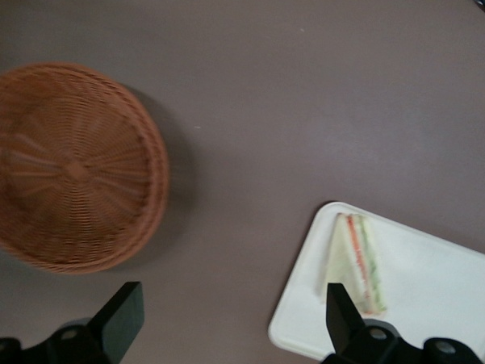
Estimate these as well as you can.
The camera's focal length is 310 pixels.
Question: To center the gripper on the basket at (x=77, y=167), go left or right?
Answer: Left

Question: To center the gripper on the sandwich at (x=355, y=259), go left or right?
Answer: Right

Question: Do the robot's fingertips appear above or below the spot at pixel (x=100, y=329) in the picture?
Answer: Above

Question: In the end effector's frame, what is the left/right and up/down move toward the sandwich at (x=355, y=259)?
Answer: Right 16.6 cm and down 11.9 cm

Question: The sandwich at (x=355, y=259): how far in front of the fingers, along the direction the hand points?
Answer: 32.0 cm

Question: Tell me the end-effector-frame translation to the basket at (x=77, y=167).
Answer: Left 26.0 cm, up 3.0 cm and forward 31.3 cm

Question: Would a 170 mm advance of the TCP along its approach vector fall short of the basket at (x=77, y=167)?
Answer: Yes

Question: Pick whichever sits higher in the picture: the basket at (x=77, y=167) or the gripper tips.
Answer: The basket at (x=77, y=167)

